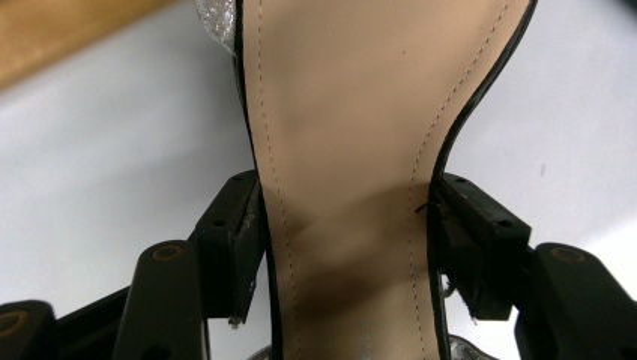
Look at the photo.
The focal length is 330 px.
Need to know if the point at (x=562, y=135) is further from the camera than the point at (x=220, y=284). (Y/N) Y
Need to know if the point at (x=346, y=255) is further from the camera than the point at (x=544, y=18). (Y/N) N
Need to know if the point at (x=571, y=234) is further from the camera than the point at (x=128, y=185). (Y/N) Y
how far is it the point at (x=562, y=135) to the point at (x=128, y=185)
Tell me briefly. About 19.1 centimetres.
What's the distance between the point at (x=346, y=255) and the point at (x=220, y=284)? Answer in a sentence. It's about 3.3 centimetres.
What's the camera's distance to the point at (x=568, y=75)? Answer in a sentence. That's 14.4 centimetres.
